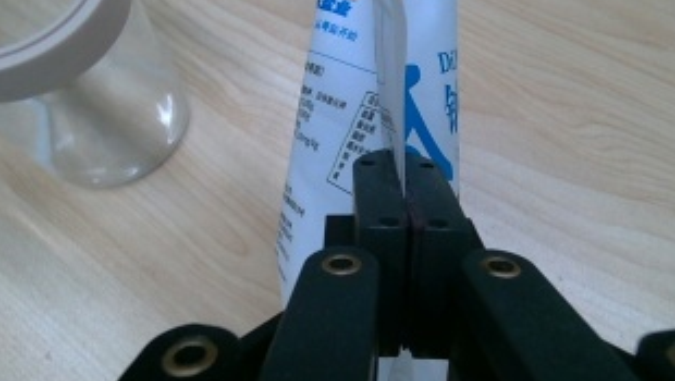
From the viewpoint of this photo, the spot at <166, 249> is 22 cm away.
From the viewpoint of this photo, the spot at <447, 96> is 11 cm away.
From the viewpoint of this photo, the spot at <612, 123> is 24 cm away.
